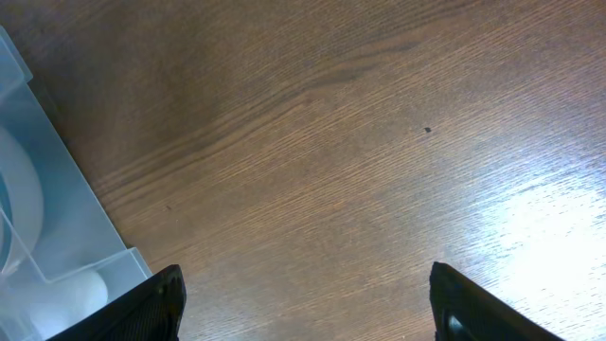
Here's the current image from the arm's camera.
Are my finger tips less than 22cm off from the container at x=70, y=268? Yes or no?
No.
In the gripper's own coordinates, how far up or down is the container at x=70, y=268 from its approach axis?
Down: 17.2cm.
